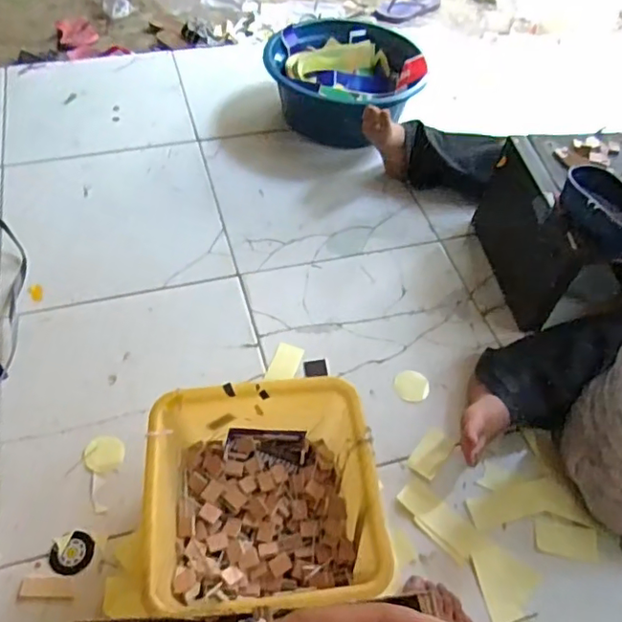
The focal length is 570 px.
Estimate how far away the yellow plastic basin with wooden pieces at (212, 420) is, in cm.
73.0
